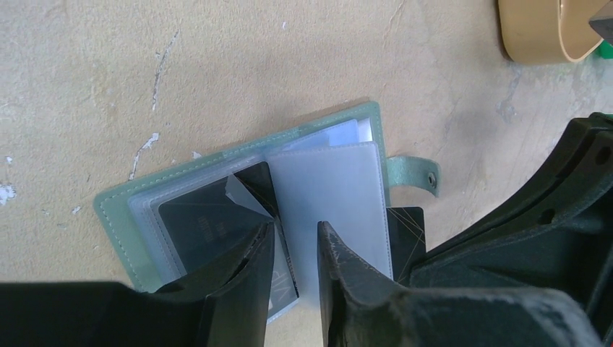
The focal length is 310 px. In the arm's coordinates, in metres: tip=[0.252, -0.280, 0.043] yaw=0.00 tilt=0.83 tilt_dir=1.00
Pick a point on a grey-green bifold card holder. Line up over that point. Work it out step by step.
Grey-green bifold card holder: at (309, 175)
Where the gripper would land: (277, 218)
Offset right in the picture ≈ 0.012 m
Offset up in the picture ≈ 0.024 m
Picture right, in the arm's axes = (cos(yaw), sin(yaw)) = (cos(0.00), sin(0.00)) = (1.000, 0.000)
Picture up, in the arm's axes = (-sin(yaw), cos(yaw)) = (0.000, 1.000)
Move = offset right × picture right + offset up × picture up = 0.012 × (1.000, 0.000) + 0.024 × (0.000, 1.000) = (0.012, 0.024) m
Goal = tip + move = (0.252, -0.280) + (0.012, 0.024) = (0.264, -0.256) m
Length of the move = √(0.012² + 0.024²) = 0.027 m
Lined up to begin with (within 0.02 m)? 0.027 ≥ 0.02, so no
